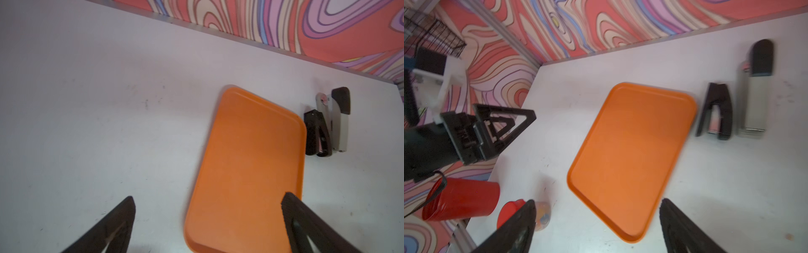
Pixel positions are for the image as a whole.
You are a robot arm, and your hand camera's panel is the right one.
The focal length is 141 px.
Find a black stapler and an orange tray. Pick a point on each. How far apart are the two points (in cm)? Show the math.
Black stapler: pixel (717, 112), depth ≈ 26.4 cm
Orange tray: pixel (629, 157), depth ≈ 33.3 cm
Offset across the image ≈ 17.5 cm
Depth offset = 33.3 - 26.4 = 6.9 cm
Total distance = √(offset across the image² + depth offset²) = √(17.5² + 6.9²) = 18.8 cm
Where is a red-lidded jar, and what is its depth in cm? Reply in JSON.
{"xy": [544, 215], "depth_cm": 36.7}
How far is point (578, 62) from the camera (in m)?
0.588
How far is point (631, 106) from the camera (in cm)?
38.4
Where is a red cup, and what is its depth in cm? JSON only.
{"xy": [461, 198], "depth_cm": 42.4}
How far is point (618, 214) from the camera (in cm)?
30.1
